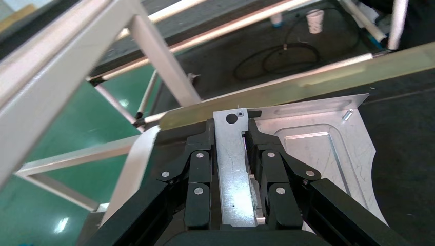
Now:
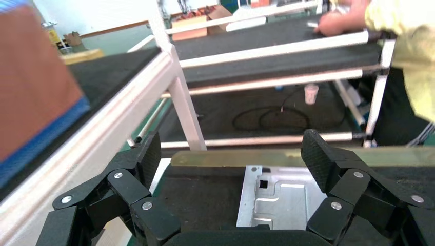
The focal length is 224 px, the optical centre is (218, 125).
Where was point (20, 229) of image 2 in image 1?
out of view
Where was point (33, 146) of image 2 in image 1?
out of view
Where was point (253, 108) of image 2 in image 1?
[253, 54]
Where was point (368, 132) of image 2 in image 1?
[391, 47]
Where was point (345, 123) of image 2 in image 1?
[361, 45]
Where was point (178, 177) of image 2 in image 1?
[169, 142]
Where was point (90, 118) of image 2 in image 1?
out of view
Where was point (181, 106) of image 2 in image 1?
[157, 57]
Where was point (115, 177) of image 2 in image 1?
on the gripper
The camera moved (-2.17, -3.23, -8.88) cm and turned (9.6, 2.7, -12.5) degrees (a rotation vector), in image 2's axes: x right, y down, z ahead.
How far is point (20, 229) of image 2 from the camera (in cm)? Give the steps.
Same point in image 1: out of view, so can't triangulate
Depth by eye ≈ 14.7 cm
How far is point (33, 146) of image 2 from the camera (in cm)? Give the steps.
Same point in image 1: out of view, so can't triangulate
Depth by eye ≈ 16.9 cm
